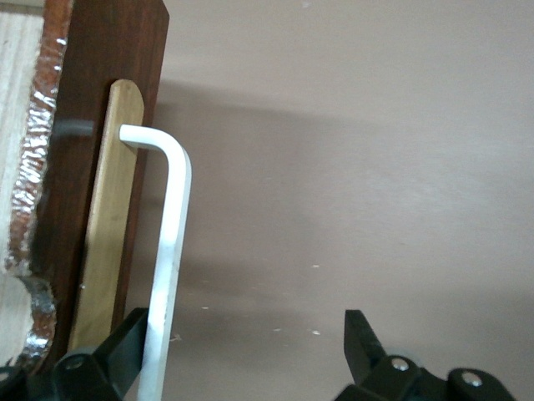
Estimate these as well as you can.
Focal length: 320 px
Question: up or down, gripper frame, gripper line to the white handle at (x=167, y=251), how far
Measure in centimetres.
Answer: Up by 4.5 centimetres.

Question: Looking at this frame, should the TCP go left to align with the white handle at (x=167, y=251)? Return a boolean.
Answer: True

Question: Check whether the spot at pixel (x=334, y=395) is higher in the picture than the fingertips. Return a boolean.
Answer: False.

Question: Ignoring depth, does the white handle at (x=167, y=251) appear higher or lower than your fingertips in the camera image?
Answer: Higher.

